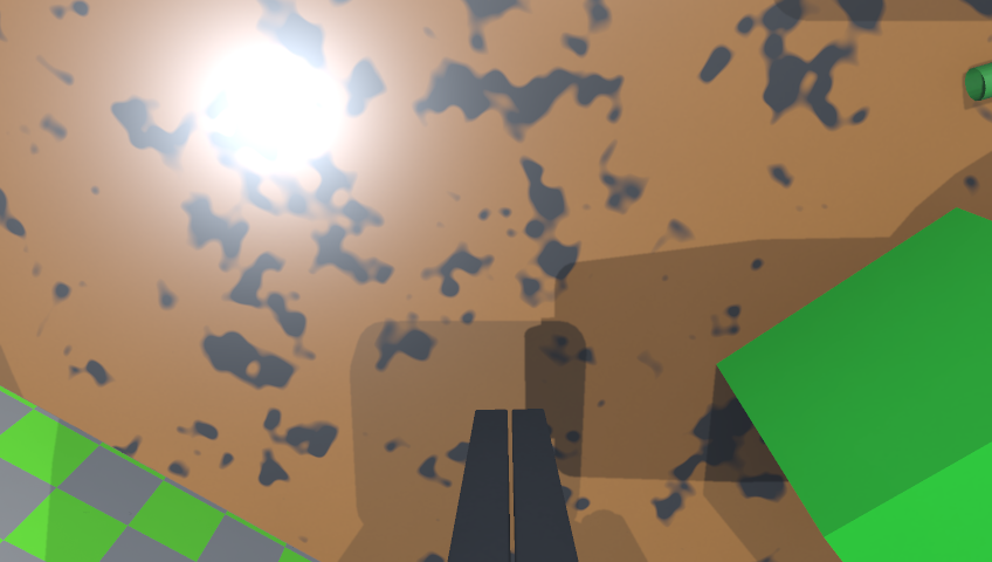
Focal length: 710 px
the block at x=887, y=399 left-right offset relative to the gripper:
5.2 centimetres to the right.
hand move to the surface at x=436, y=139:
1.3 centimetres to the left, 4.7 centimetres up, 2.4 centimetres forward.
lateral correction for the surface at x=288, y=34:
Left.
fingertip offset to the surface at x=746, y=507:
4.9 centimetres to the right, 2.7 centimetres down, 2.3 centimetres forward.
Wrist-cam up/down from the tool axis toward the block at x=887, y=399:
Up.
